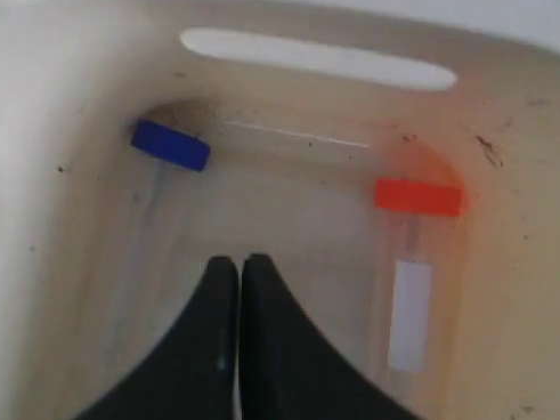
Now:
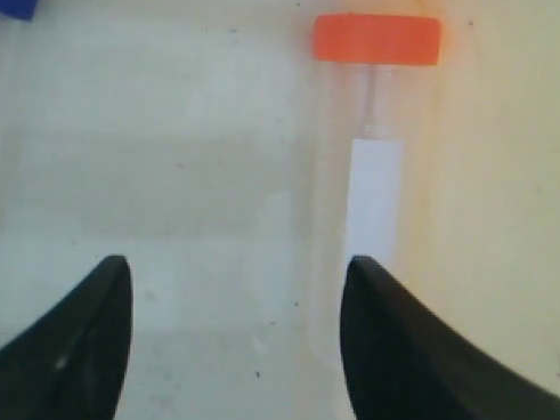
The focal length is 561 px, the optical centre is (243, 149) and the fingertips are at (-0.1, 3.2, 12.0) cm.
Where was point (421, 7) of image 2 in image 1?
[450, 179]
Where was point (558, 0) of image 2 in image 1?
[509, 186]
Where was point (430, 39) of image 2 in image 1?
[453, 200]
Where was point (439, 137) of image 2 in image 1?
[461, 266]
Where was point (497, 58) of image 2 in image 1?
[489, 217]
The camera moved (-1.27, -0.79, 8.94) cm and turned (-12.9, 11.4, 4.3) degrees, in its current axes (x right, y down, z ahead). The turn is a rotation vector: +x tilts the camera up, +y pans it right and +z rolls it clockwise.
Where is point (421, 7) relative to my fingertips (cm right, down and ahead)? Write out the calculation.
Same point in image 1: (450, 179)
Lens distortion: small
Without the rotation = (450, 179) rotated by (12.9, -11.4, -4.3) degrees = (329, 42)
Parallax in x = 329 - 421 = -92 px
Pixels from centre = 329 - 243 = 86 px
Depth = (focal length * move right - pixels from centre * move ahead) / parallax = (561 * (-1.27) - 86 * 8.94) / (-92) = (-712.47 - 768.84) / (-92) = -1481.31 / (-92) = 16.1 cm
Right of the camera = (x - centre x) * depth / focal length = (421 - 243) * 16.1 / 561 = 5.1 cm
Down from the camera = (y - centre y) * depth / focal length = (7 - 149) * 16.1 / 561 = -4.1 cm
From the fingertips = (right, down, depth) - fingertips = (5.1, -4.1, 16.1) - (-0.1, 3.2, 12.0) = (5.2, -7.3, 4.1) cm
Would the fingertips close on that exact spot? no
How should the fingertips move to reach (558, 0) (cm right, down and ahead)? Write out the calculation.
Same point in image 1: (509, 186)
Lens distortion: small
Without the rotation = (509, 186) rotated by (12.9, -11.4, -4.3) degrees = (382, 45)
Parallax in x = 382 - 558 = -176 px
Pixels from centre = 382 - 243 = 139 px
Depth = (focal length * move right - pixels from centre * move ahead) / parallax = (561 * (-1.27) - 139 * 8.94) / (-176) = (-712.47 - 1242.66) / (-176) = -1955.13 / (-176) = 11.1 cm
Right of the camera = (x - centre x) * depth / focal length = (558 - 243) * 11.1 / 561 = 6.2 cm
Down from the camera = (y - centre y) * depth / focal length = (0 - 149) * 11.1 / 561 = -2.9 cm
From the fingertips = (right, down, depth) - fingertips = (6.2, -2.9, 11.1) - (-0.1, 3.2, 12.0) = (6.3, -6.1, -0.9) cm
Would the fingertips close on that exact spot? no
